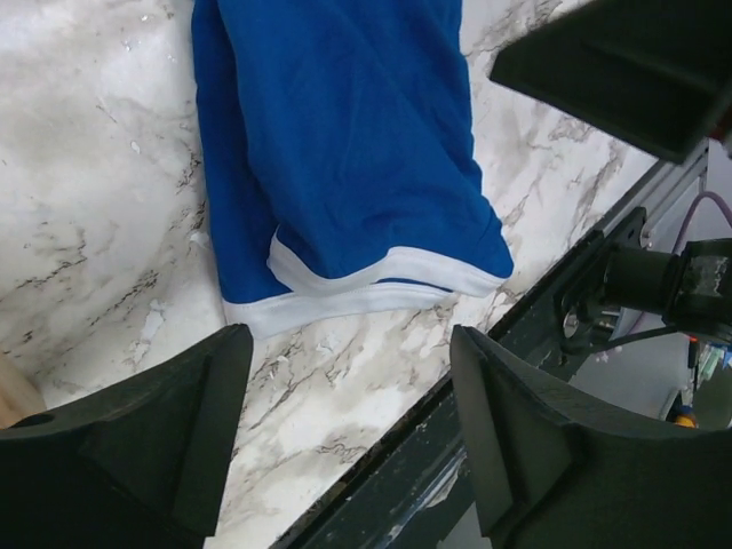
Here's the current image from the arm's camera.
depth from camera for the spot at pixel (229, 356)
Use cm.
12.4 cm
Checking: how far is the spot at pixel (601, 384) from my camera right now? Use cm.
54.4 cm
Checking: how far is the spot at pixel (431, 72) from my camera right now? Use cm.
24.8 cm
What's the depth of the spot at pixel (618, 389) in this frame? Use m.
0.589 m
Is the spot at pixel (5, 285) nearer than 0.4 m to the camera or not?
Yes
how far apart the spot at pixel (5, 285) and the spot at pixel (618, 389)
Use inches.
25.4 in
